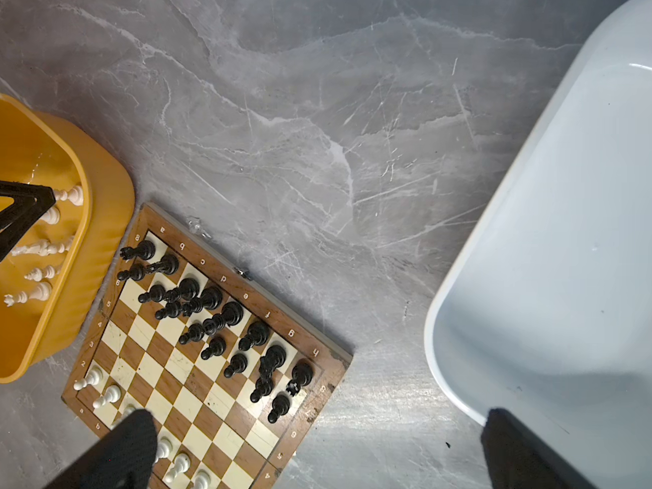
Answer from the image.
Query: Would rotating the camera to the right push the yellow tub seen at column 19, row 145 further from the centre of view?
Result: Yes.
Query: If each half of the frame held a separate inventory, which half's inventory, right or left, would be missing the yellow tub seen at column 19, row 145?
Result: Right.
